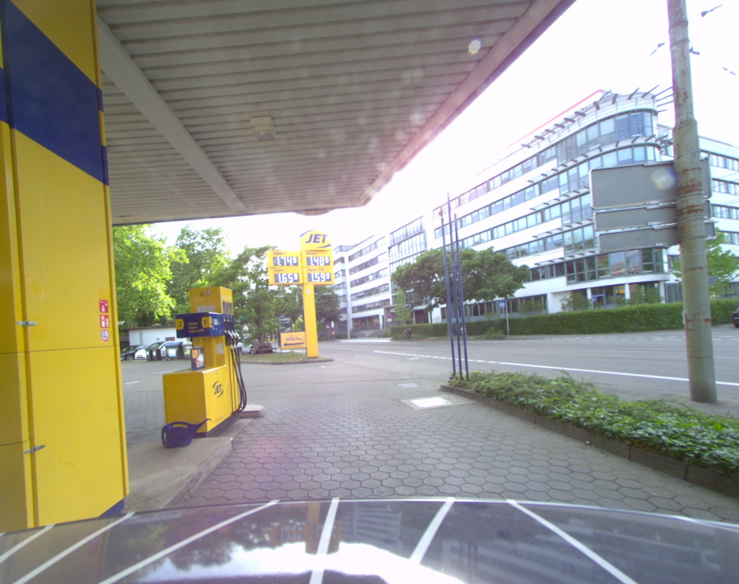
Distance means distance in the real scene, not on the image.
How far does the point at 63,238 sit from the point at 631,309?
1245 inches

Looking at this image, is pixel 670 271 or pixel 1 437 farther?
pixel 670 271

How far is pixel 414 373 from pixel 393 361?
550cm

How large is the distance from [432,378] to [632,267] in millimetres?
31410

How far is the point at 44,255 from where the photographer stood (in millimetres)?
2034

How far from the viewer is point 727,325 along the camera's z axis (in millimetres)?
26237

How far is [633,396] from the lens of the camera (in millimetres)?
7910

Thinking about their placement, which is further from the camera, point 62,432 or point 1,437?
point 62,432

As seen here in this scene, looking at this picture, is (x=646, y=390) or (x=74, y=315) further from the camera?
(x=646, y=390)

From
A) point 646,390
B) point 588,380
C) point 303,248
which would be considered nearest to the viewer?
point 646,390

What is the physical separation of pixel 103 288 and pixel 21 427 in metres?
1.17

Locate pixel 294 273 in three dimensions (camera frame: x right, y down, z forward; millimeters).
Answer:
(-4579, -1078, 20439)

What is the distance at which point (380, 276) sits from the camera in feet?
235

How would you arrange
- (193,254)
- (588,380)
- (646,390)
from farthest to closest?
(193,254)
(588,380)
(646,390)

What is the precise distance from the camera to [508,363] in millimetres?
14940

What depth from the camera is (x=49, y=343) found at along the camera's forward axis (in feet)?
6.45

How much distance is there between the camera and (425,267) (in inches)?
1382

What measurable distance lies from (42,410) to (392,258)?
6462 centimetres

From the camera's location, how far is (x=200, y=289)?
2686cm

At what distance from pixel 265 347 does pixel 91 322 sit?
26701 millimetres

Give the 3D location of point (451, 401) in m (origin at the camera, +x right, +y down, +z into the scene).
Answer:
(1.83, 2.47, 7.70)

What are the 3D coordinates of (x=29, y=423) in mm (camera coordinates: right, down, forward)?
(-1997, 763, 1750)

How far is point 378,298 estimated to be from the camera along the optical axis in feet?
237
